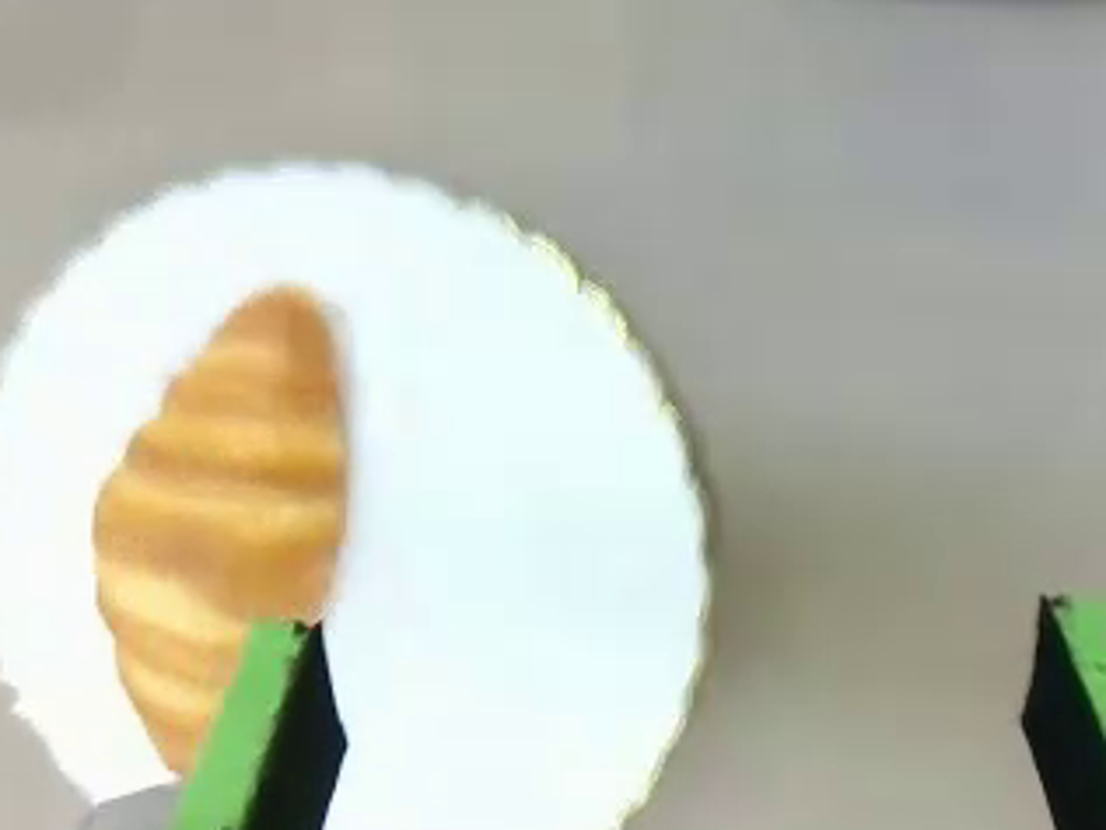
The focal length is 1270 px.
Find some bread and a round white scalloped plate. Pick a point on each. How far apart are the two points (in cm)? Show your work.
Bread: pixel (222, 502), depth ~ 32.1 cm
Round white scalloped plate: pixel (519, 614), depth ~ 33.4 cm
Gap in the image plane ~ 8.4 cm
Depth gap = 33.4 - 32.1 = 1.3 cm
Straight-line distance = sqrt(gap in the image plane**2 + depth gap**2) = sqrt(8.4**2 + 1.3**2) = 8.5 cm
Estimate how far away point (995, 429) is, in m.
0.321
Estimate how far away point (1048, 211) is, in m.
0.319
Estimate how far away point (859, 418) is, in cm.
32.7
